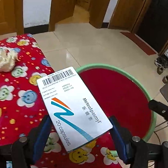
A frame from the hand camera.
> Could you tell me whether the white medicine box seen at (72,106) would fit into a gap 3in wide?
yep
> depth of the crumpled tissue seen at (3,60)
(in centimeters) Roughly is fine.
18cm
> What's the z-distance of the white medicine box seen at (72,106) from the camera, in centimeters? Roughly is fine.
11cm
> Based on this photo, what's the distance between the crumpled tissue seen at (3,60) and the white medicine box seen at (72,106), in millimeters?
181mm
